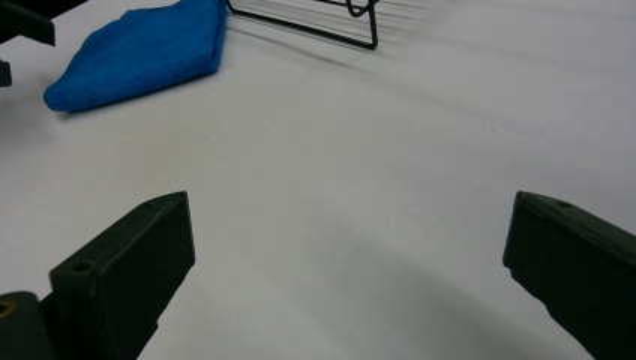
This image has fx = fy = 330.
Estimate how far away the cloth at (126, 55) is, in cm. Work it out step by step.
Actual size ≈ 16.1 cm
Edges: (64, 72), (225, 29)
Size in pixels = sqrt((225 - 64)^2 + (72 - 29)^2) = 167 px
Distance from the camera = focal length * actual size / size in pixels = 330 * 16.1 / 167 = 31.8 cm
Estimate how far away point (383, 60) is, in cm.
24.2
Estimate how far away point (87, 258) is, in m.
0.06
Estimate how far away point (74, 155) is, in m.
0.26
